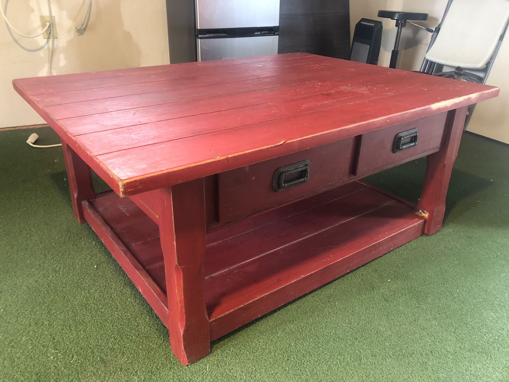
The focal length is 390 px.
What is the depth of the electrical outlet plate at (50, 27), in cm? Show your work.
Edge pixels: (46, 15), (50, 38)
Actual span ≈ 14.0 cm
Span in pixels = √((50 - 46)² + (38 - 15)²) = 23 px
Depth = focal length · actual span / span in pixels = 390 · 14.0 / 23 = 237.4 cm
